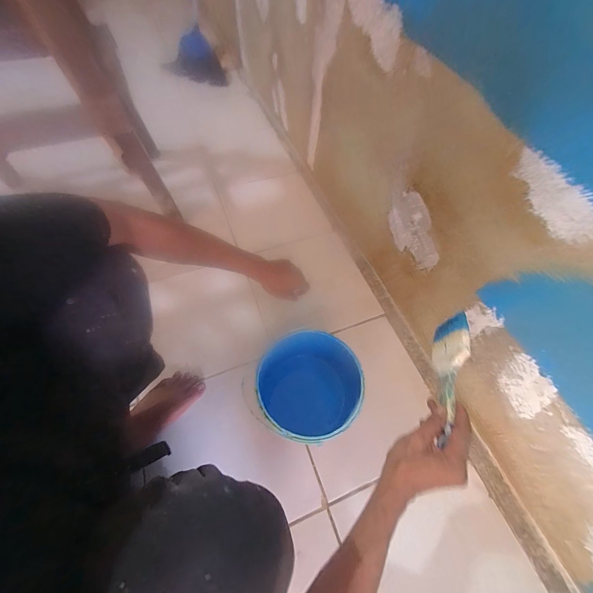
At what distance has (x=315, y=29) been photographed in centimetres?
69.1

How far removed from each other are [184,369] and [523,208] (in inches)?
27.16

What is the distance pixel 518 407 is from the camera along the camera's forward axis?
470 millimetres

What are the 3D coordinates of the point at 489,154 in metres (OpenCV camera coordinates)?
(0.280, -0.207, 0.387)

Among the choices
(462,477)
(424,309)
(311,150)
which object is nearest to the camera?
(462,477)

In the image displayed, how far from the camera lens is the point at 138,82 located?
1.133 m

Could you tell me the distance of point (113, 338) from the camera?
31.9 centimetres

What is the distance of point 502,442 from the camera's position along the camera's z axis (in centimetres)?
52.9

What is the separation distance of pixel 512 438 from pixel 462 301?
0.901ft

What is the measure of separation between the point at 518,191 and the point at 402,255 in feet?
0.920

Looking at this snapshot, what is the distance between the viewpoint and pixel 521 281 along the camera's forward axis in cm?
40.2

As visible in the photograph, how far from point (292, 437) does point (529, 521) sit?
0.505 m

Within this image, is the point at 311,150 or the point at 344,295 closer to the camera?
the point at 344,295

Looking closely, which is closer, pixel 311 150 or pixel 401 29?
pixel 401 29

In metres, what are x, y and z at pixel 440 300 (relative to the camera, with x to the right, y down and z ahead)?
(0.313, 0.010, 0.579)

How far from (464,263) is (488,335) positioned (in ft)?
0.452

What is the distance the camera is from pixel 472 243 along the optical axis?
45.8 cm

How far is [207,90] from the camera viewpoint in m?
1.169

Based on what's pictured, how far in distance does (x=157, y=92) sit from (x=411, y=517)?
164.5 centimetres

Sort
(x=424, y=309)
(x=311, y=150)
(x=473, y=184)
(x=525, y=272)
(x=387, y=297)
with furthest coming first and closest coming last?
(x=311, y=150) → (x=387, y=297) → (x=424, y=309) → (x=473, y=184) → (x=525, y=272)

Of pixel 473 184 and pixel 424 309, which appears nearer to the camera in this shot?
pixel 473 184

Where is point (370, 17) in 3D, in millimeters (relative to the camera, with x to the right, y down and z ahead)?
(140, -529, 506)

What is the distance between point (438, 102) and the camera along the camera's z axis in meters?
0.434
